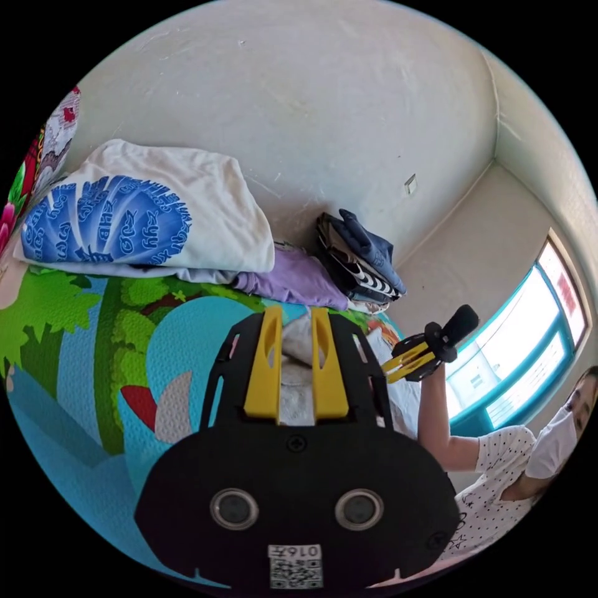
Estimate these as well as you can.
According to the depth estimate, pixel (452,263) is 177.4 centimetres from the camera.
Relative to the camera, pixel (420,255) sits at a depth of 204.2 centimetres.
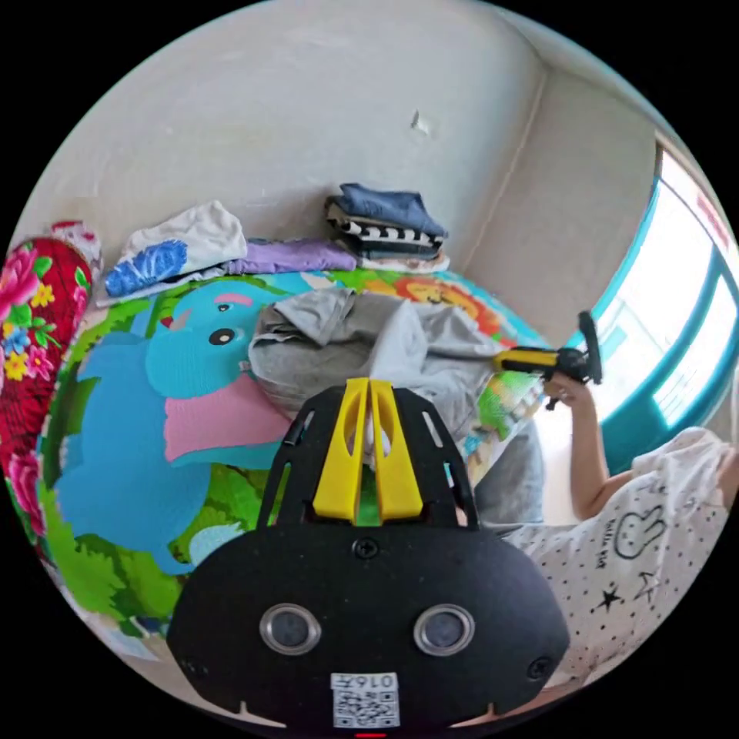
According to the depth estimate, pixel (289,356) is 42.2 centimetres from the camera.
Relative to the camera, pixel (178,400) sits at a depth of 28.9 centimetres.
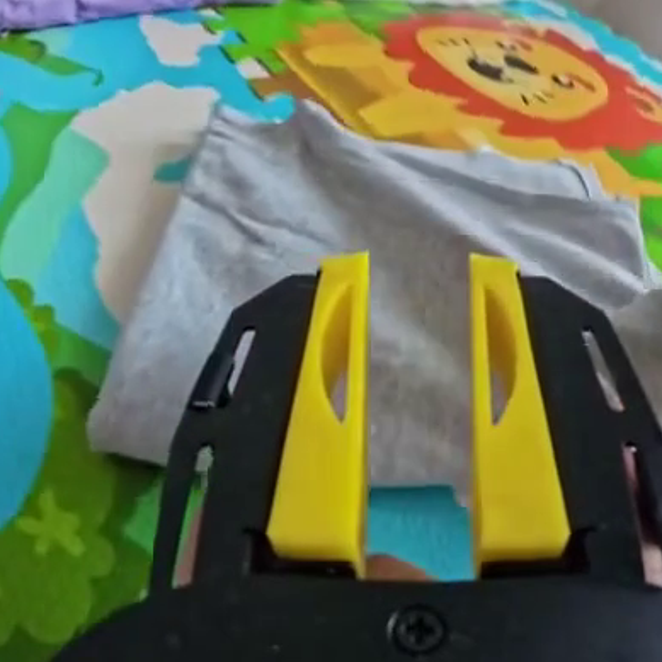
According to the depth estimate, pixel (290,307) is 10.4 centimetres from the camera.
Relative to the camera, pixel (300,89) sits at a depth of 52.5 centimetres.
